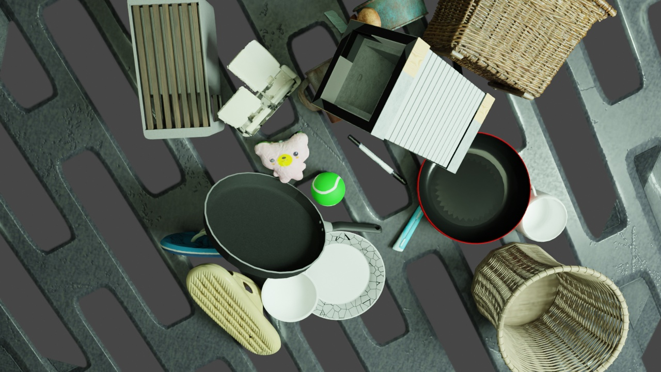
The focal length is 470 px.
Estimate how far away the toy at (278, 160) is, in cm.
89.7
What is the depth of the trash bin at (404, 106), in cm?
77.8
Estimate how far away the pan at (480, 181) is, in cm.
89.9
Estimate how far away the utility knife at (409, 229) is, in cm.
95.1
